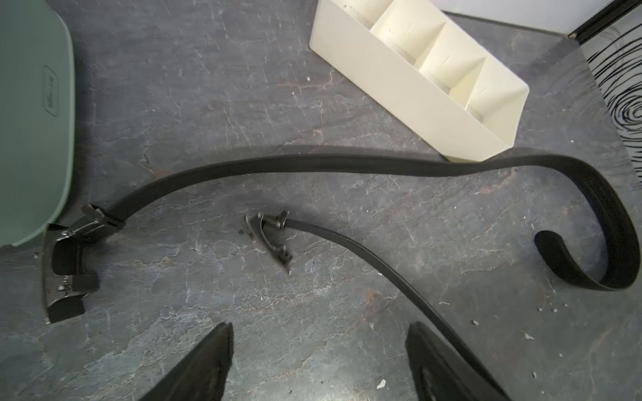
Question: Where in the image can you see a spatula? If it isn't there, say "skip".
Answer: skip

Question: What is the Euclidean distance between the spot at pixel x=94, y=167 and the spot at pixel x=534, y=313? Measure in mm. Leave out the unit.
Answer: 554

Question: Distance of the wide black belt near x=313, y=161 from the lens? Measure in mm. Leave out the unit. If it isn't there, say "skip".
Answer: 272

